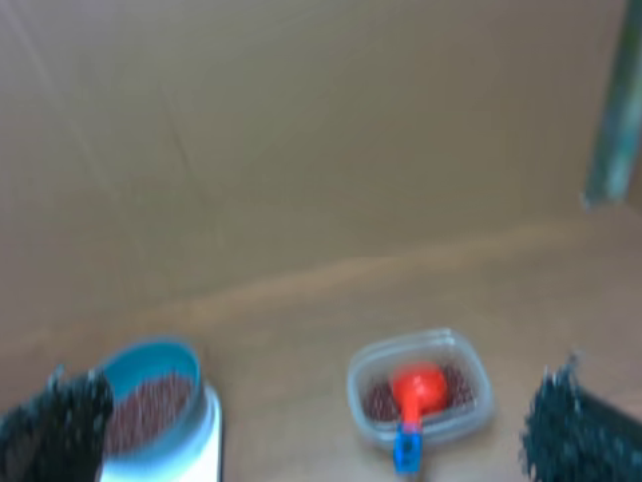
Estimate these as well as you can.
From the lens, the red scoop at (419, 386) is about 51.5 centimeters away.
A grasp on the red scoop at (419, 386) requires a jaw opening of about 6.0 centimeters.
The scale at (190, 461) and the red scoop at (419, 386) are 29.5 centimeters apart.
